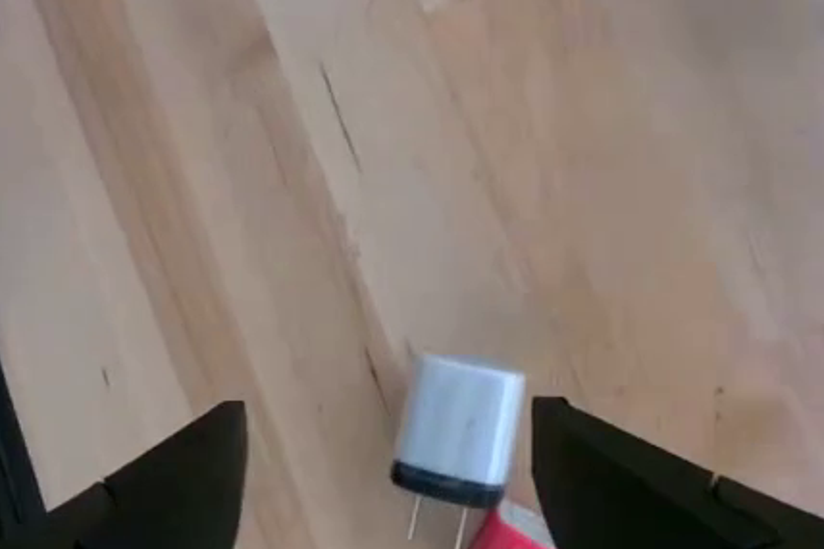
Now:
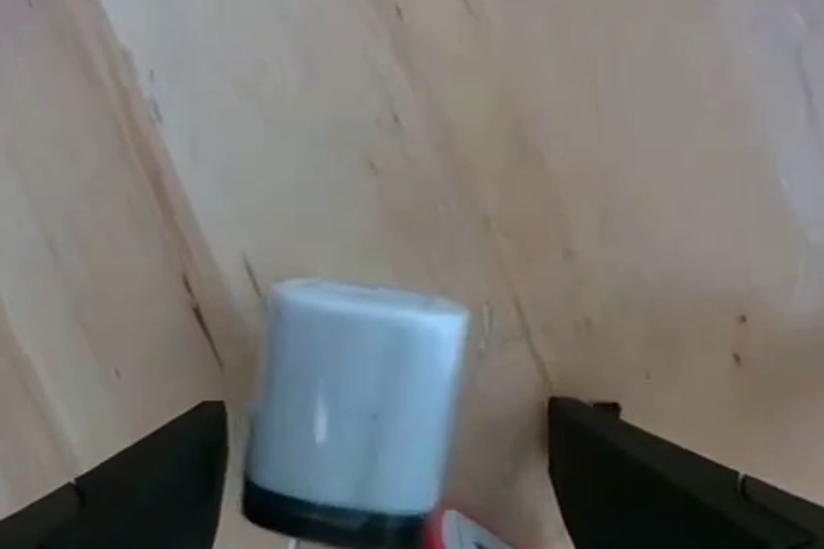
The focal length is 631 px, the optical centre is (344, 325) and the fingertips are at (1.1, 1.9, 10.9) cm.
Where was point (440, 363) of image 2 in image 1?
[507, 398]
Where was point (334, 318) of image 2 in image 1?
[449, 371]
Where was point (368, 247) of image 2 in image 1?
[476, 335]
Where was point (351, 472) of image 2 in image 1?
[453, 457]
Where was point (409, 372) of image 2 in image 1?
[490, 402]
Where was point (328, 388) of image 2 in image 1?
[444, 408]
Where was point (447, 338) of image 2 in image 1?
[513, 385]
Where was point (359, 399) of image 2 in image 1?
[460, 416]
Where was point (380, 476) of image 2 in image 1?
[470, 460]
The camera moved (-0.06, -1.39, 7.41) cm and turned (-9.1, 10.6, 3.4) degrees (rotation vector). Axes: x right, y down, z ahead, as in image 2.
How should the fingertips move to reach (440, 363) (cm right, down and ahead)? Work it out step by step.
Match in image 1: (507, 398)
Lens distortion: small
Corrected for the turn = (507, 398) rotated by (9.1, -10.6, -3.4) degrees = (387, 290)
Disparity in y = 290 - 363 = -73 px
Pixels from centre = 290 - 325 = -35 px
Depth = (focal length * move down - pixels from centre * move ahead) / disparity = (631 * (-1.39) - (-35) * 7.41) / (-73) = (-877.09 - (-259.35)) / (-73) = -617.74 / (-73) = 8.5 cm
Right of the camera = (x - centre x) * depth / focal length = (440 - 344) * 8.5 / 631 = 1.3 cm
Down from the camera = (y - centre y) * depth / focal length = (363 - 325) * 8.5 / 631 = 0.5 cm
From the fingertips = (right, down, depth) - fingertips = (1.3, 0.5, 8.5) - (1.1, 1.9, 10.9) = (0.2, -1.4, -2.4) cm
Between the fingers? no
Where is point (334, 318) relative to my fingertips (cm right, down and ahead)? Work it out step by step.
Match in image 1: (449, 371)
Lens distortion: small
Corrected for the turn = (449, 371) rotated by (9.1, -10.6, -3.4) degrees = (331, 268)
Disparity in y = 268 - 318 = -50 px
Pixels from centre = 268 - 325 = -57 px
Depth = (focal length * move down - pixels from centre * move ahead) / disparity = (631 * (-1.39) - (-57) * 7.41) / (-50) = (-877.09 - (-422.37)) / (-50) = -454.72 / (-50) = 9.1 cm
Right of the camera = (x - centre x) * depth / focal length = (334 - 344) * 9.1 / 631 = -0.1 cm
Down from the camera = (y - centre y) * depth / focal length = (318 - 325) * 9.1 / 631 = -0.1 cm
From the fingertips = (right, down, depth) - fingertips = (-0.1, -0.1, 9.1) - (1.1, 1.9, 10.9) = (-1.2, -2.0, -1.8) cm
Between the fingers? no
